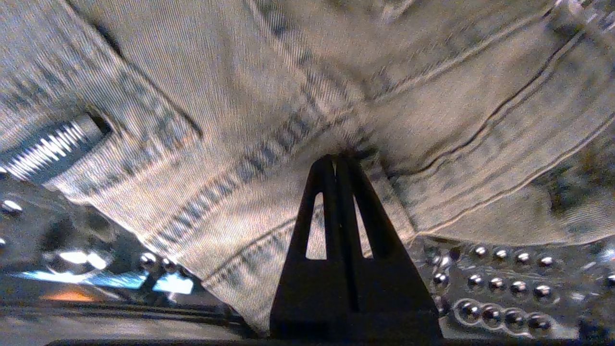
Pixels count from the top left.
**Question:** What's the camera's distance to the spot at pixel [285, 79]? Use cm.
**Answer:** 12 centimetres

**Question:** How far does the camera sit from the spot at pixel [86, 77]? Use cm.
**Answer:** 11 centimetres

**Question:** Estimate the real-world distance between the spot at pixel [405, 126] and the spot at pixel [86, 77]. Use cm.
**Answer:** 12 centimetres

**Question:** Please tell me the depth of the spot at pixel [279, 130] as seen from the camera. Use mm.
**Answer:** 129 millimetres

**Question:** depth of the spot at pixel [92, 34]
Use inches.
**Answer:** 4 inches

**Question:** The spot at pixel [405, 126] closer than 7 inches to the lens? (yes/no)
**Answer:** yes

